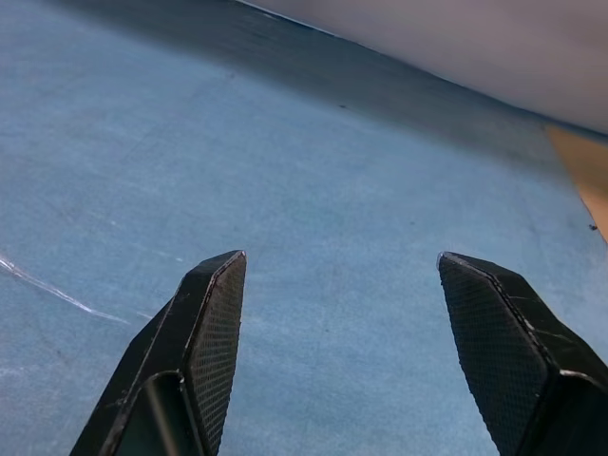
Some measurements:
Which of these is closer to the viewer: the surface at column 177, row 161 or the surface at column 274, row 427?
The surface at column 274, row 427 is in front.
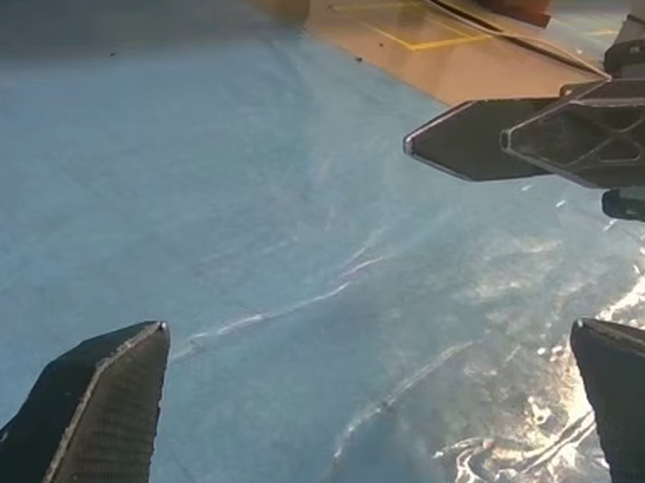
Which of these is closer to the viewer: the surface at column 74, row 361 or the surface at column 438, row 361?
The surface at column 74, row 361 is in front.
